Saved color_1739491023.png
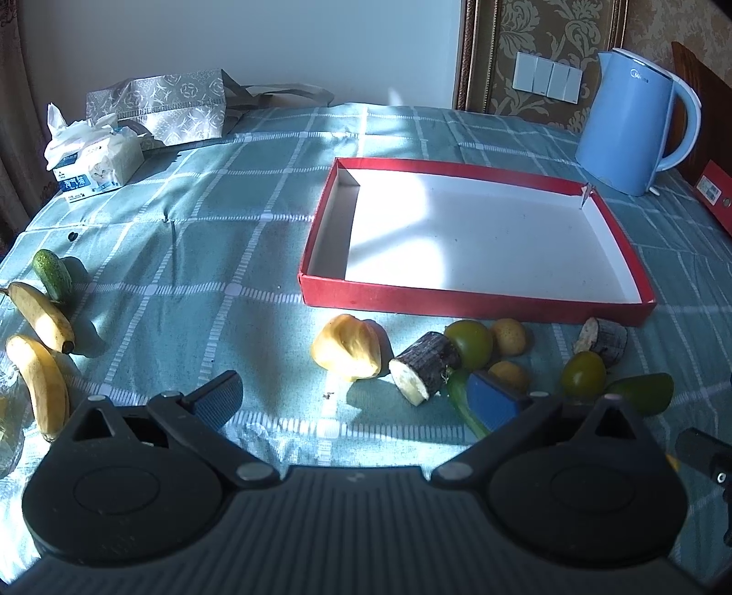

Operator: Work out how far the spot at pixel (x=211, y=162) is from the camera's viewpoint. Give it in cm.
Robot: 43.4
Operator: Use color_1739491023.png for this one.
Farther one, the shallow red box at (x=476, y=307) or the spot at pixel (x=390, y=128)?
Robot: spot at pixel (x=390, y=128)
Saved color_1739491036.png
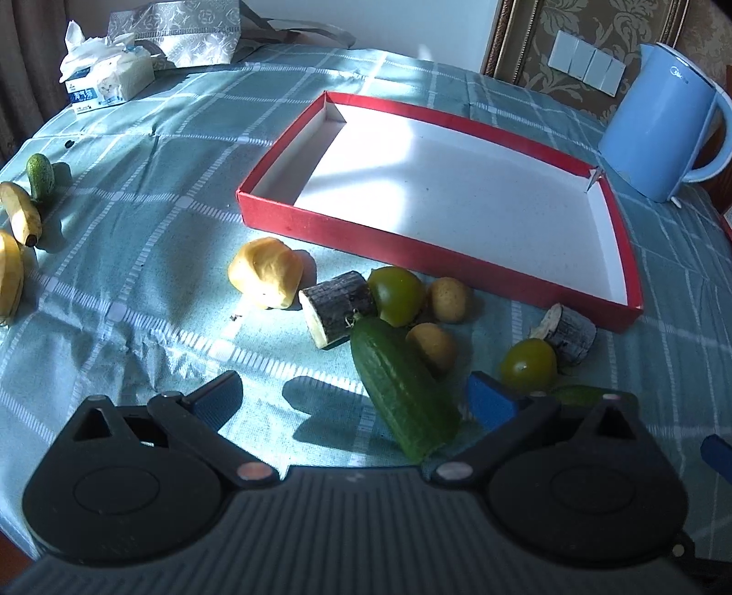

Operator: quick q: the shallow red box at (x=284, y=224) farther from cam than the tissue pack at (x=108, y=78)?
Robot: no
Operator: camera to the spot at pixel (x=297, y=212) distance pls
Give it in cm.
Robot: 21.0
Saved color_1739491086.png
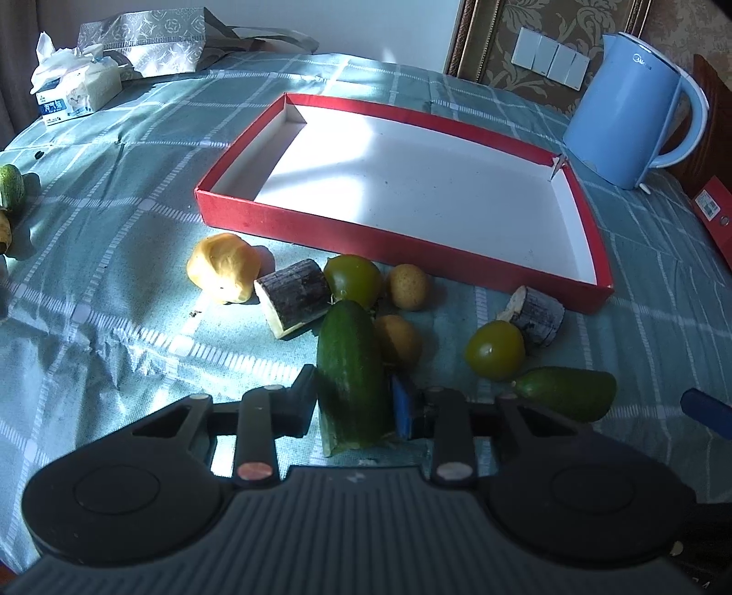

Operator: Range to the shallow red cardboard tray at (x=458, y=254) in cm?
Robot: 20.5
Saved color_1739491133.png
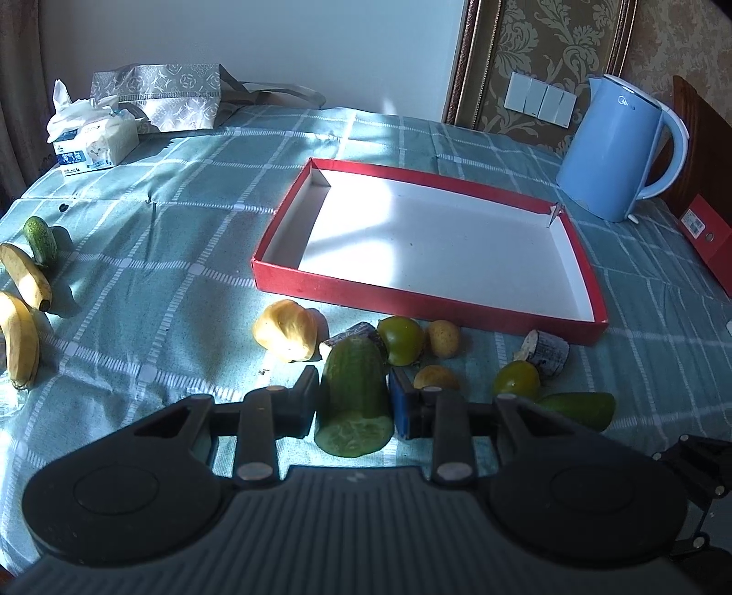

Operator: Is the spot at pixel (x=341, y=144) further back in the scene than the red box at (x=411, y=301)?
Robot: yes
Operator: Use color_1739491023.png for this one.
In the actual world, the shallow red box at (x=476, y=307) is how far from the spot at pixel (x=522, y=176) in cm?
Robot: 20.8
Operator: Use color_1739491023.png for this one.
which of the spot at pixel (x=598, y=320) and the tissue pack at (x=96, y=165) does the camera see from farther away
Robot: tissue pack at (x=96, y=165)
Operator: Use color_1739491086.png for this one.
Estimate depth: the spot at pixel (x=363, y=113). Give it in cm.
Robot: 32.4
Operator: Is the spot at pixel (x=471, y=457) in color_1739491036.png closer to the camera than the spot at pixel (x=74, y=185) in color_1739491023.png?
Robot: yes
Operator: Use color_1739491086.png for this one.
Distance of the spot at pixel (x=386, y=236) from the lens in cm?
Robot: 20.6
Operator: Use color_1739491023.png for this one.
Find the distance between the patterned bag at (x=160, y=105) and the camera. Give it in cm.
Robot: 43.8
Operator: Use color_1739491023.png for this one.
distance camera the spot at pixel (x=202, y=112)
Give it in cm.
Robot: 45.7
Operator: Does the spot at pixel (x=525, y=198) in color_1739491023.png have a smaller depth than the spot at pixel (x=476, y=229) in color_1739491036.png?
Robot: no
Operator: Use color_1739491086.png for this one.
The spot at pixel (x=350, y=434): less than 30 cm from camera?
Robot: yes
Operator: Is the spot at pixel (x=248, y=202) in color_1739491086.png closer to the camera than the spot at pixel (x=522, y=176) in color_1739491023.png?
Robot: yes
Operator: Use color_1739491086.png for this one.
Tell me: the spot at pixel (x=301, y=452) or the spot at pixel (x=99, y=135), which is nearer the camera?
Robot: spot at pixel (x=301, y=452)
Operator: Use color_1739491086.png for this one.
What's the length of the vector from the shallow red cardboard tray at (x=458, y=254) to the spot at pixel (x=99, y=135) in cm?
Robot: 44.4
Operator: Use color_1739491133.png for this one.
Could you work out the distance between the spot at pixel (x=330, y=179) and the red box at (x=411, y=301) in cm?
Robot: 20.6
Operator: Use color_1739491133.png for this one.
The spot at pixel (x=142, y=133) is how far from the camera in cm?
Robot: 49.8
